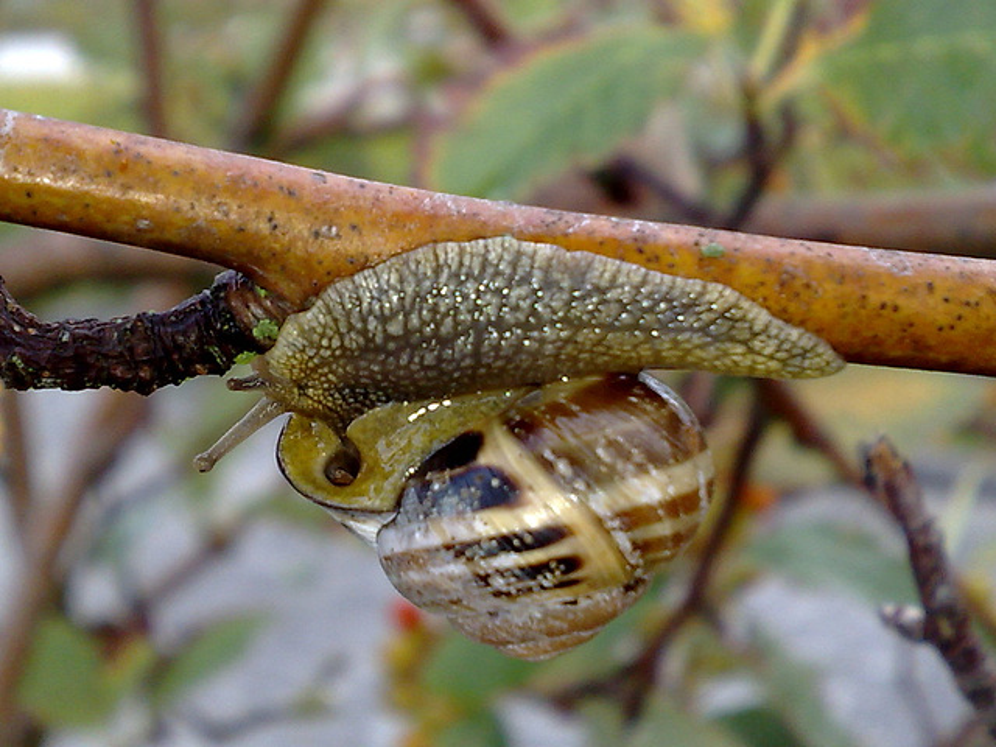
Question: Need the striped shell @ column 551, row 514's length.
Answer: Approximately 23 millimeters

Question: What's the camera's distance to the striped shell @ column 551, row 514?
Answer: Approximately 107 millimeters

